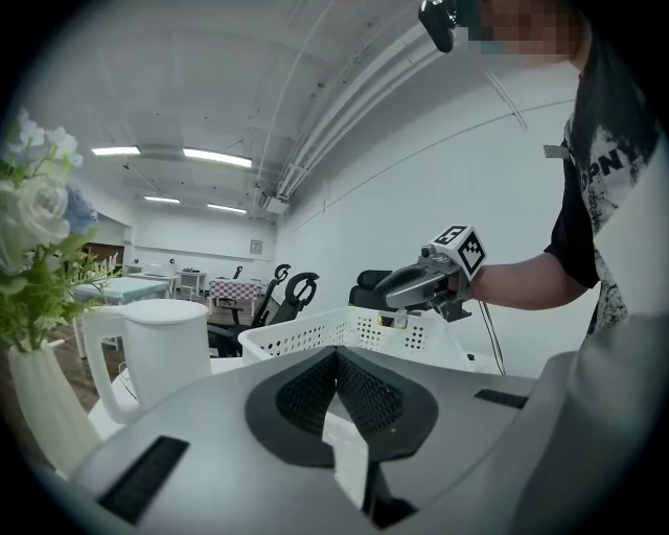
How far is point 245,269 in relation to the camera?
5.54 meters

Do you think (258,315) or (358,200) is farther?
(358,200)

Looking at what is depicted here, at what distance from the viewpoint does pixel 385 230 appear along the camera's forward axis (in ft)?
4.61

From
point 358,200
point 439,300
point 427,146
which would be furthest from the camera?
point 358,200

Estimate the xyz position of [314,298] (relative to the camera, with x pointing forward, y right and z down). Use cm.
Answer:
(258.0, -33.2, 48.5)

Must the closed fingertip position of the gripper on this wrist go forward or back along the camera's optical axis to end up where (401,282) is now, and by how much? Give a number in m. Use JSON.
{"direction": "forward", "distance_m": 0.176}

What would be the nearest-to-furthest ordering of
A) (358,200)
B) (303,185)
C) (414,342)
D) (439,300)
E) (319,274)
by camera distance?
(439,300), (414,342), (358,200), (319,274), (303,185)

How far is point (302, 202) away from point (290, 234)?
1.01m

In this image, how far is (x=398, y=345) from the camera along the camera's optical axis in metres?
0.38

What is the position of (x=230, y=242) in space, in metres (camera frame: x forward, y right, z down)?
(5.158, -3.795, -0.962)

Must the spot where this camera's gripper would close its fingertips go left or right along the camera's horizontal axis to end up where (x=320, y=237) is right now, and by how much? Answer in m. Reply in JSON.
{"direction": "left", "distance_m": 0.233}

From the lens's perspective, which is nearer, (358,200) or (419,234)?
(419,234)

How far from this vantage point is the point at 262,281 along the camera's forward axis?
19.523ft

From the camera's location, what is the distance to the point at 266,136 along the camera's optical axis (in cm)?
242.1

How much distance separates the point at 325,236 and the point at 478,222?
6.353ft

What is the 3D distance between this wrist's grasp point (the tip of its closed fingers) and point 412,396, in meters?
0.07

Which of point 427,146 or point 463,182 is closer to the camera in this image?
point 463,182

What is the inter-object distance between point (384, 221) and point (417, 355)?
1293 millimetres

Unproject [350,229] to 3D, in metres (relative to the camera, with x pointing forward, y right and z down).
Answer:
(1.851, 0.197, -0.477)

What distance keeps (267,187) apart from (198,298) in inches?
165.19

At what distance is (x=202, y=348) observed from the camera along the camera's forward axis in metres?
0.19

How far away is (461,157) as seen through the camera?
30.91 inches

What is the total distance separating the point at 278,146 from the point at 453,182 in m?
3.37

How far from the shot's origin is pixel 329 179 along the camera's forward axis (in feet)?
8.03

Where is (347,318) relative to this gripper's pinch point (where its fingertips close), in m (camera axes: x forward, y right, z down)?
(0.331, 0.030, 0.087)

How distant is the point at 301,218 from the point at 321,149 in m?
1.77

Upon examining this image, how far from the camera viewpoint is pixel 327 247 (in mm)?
2306
